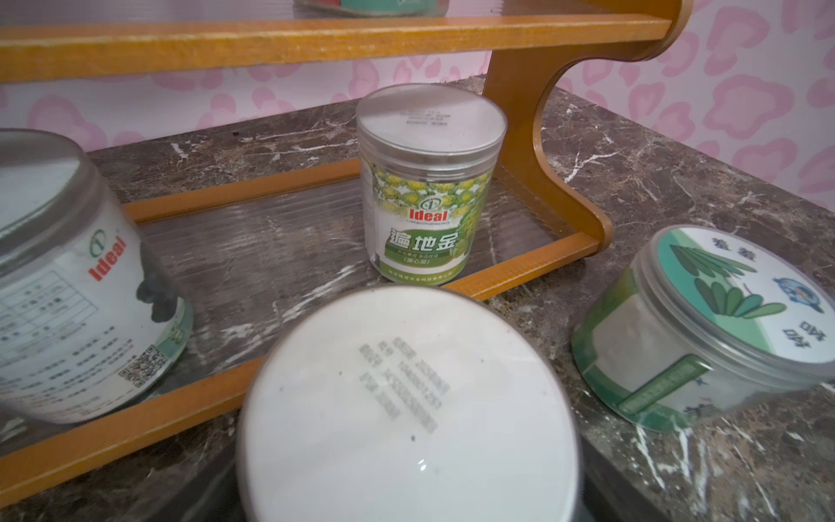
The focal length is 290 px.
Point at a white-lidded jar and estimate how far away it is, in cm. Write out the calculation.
Location: (97, 316)
Endpoints: (96, 170), (96, 416)
Span in pixels = 416 − 170 = 246 px
Real span ≈ 11.1 cm
Depth = focal length × real span ÷ span in pixels = 290 × 11.1 ÷ 246 = 13.1 cm
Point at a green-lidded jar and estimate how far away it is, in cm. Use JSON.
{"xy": [706, 334], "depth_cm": 12.8}
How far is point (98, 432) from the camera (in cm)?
13.6
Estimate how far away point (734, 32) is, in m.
0.425
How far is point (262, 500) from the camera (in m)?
0.051
